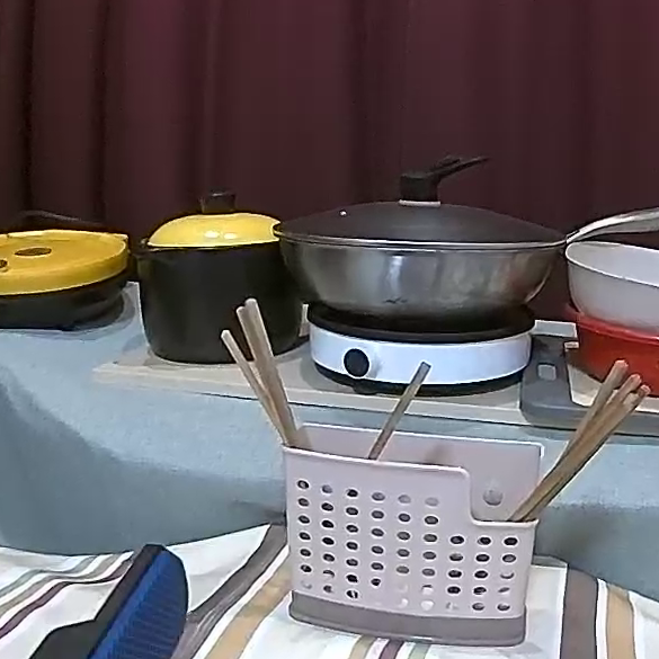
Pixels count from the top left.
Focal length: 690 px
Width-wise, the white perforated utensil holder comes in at 18.1 cm.
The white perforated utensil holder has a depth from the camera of 48.5 cm.
